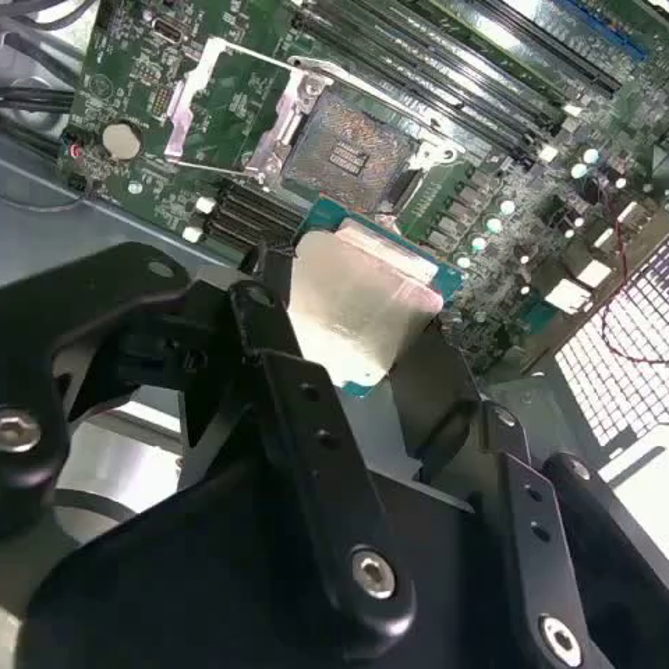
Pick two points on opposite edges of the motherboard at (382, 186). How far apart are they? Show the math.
Physical span ≈ 31.7 cm
Opposite edges: (92, 186), (658, 186)
Apparent span = 658 - 92 = 566 px
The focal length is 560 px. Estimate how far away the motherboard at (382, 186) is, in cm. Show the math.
Distance = focal length · physical span / apparent span = 560 · 31.7 / 566 = 31.4 cm
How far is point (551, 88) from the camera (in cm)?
27.7
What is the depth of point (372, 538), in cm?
6.5
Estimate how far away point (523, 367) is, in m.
0.35
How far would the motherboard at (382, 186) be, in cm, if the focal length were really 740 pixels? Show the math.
Distance = focal length · physical span / apparent span = 740 · 31.7 / 566 = 41.4 cm
